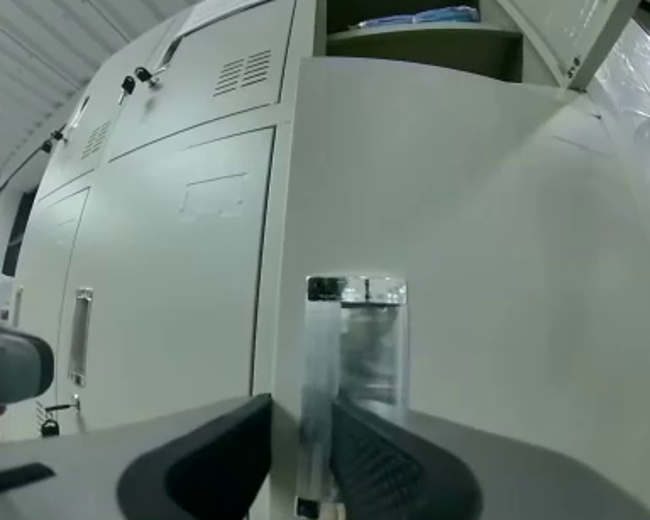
camera to the spot at (68,190) distance pls
Answer in inches. Roughly is fine. Just the number. Answer: 12
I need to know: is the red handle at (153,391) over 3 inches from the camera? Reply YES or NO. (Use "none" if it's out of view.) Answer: none
Please report the distance between the lens and the chrome handle at (352,348). Answer in inches. Roughly is fine. Just the number. (Use "none" if it's out of view.) Answer: 4
